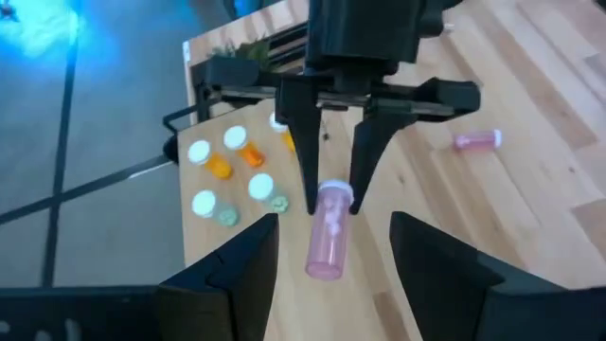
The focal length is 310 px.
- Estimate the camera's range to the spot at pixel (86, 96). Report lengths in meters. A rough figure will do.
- 2.09 meters
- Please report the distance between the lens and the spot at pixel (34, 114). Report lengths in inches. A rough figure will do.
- 85 inches
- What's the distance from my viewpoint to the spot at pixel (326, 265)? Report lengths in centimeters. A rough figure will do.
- 18 centimeters
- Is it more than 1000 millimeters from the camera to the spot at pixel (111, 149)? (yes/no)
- yes
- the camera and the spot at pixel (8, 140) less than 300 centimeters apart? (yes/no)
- yes
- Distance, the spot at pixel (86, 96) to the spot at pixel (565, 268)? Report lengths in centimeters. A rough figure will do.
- 260 centimeters
